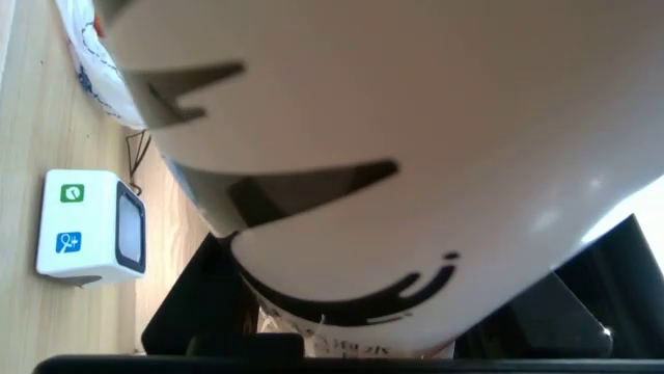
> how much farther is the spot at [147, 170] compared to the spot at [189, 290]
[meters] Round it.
roughly 0.70 metres
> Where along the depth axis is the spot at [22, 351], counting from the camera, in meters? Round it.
roughly 0.26 metres
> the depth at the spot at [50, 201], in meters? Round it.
roughly 0.29 metres
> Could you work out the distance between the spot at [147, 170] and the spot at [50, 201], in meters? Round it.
roughly 0.52 metres
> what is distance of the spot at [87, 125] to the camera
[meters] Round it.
roughly 0.47 metres
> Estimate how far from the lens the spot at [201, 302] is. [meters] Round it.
roughly 0.07 metres
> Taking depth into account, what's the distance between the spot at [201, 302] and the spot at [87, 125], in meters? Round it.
roughly 0.52 metres
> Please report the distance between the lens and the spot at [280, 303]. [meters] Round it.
roughly 0.07 metres
